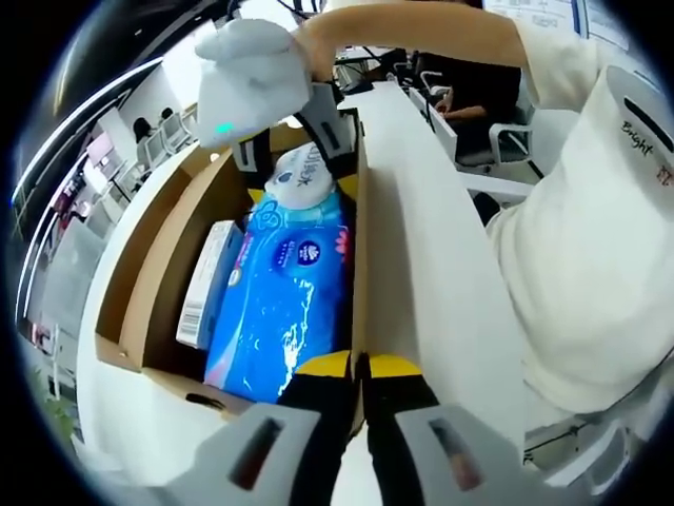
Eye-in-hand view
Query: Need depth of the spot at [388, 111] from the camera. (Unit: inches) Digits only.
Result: 15.9
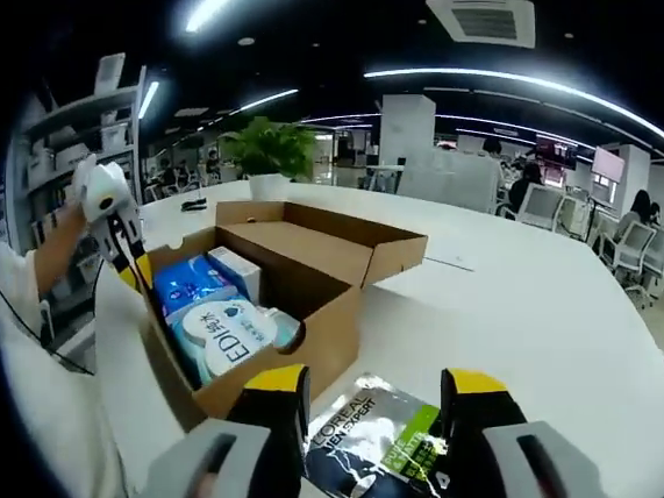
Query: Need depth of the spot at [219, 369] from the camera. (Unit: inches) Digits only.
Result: 5.9
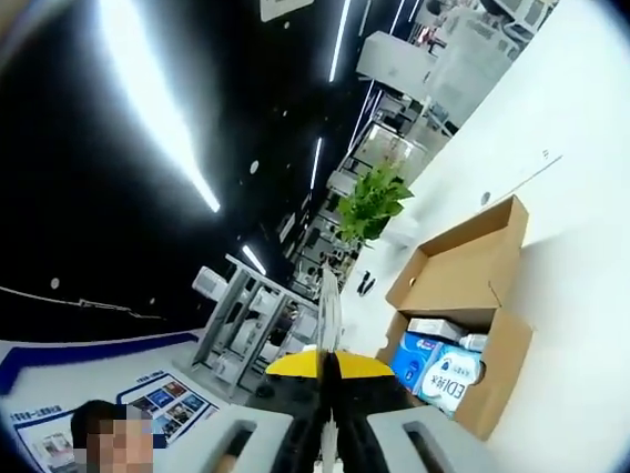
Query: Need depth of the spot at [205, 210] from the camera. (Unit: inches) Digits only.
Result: 110.9
